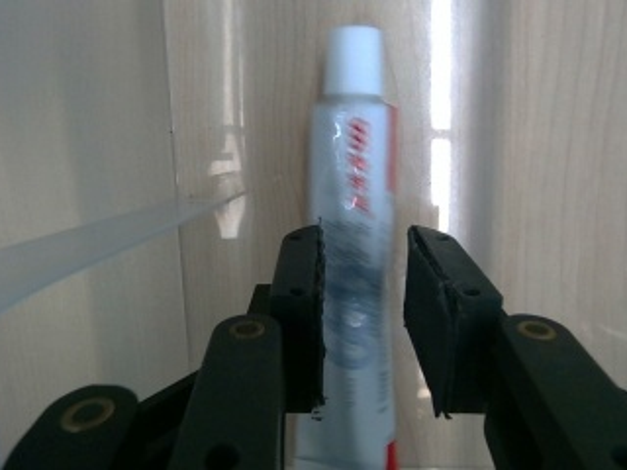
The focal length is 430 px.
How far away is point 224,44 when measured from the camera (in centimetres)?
11.7

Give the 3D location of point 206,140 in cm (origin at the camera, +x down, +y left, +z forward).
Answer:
(-2.7, 3.1, 12.3)

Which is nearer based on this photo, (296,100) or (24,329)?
(296,100)

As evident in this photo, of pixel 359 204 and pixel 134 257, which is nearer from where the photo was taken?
pixel 359 204

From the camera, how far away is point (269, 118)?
121 millimetres

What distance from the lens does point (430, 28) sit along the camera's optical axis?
11.3 cm

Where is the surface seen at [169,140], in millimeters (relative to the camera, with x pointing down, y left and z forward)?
(-27, 41, 124)

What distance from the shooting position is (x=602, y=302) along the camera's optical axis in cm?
12.6

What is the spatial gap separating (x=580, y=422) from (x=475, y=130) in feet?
0.283

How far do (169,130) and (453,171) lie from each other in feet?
0.270

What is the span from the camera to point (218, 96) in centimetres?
12.0

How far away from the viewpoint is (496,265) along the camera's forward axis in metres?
0.126

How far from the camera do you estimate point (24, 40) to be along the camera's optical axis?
121mm

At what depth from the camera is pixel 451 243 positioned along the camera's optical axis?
0.299 ft

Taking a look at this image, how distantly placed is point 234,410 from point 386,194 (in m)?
0.056

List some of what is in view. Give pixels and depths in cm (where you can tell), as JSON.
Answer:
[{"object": "white toothpaste tube", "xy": [355, 167], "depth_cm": 9.1}, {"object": "clear divider wall", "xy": [61, 255]}]

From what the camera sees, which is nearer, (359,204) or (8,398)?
(359,204)
